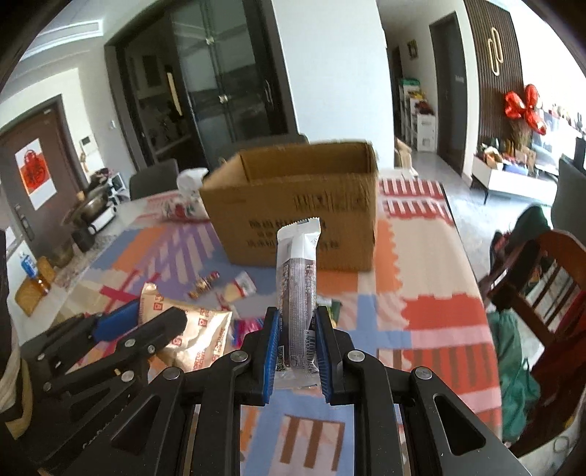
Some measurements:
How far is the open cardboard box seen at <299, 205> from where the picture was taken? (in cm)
roughly 26 cm
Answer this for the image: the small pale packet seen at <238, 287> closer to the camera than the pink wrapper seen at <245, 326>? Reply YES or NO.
NO
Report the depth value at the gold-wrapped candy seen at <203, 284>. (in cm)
roughly 33 cm
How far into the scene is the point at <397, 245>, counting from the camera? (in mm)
roughly 341 mm
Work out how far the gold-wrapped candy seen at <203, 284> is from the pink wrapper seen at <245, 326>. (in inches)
roughly 5 in
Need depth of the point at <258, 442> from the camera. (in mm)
roughly 162 mm
